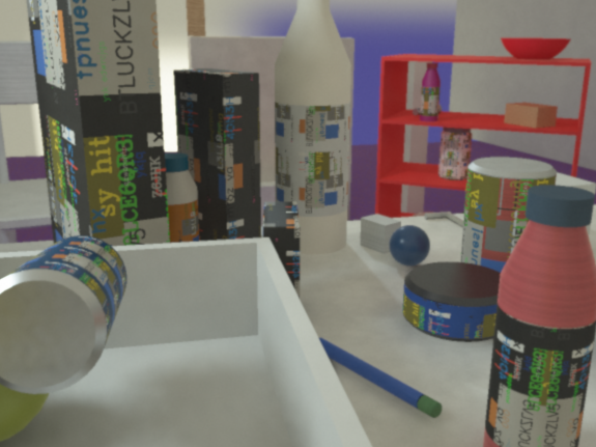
The z-distance from the camera to the spot at pixel (189, 322) is 0.463 metres.
In the depth comparison of the spot at pixel (44, 304) and the spot at pixel (270, 254), the closer one is the spot at pixel (44, 304).
The picture puts the spot at pixel (518, 409) at a depth of 0.315 metres.
The distance separating the spot at pixel (477, 198) and the spot at pixel (44, 304) is roughly 0.381 metres.
Looking through the camera, the spot at pixel (287, 355) is about 0.347 metres away.
In the real scene, the spot at pixel (518, 409) and the spot at pixel (270, 254) are separated by 0.187 metres, point to point.
The actual distance between the spot at pixel (189, 322) and the spot at pixel (268, 188) is close to 2.263 metres.
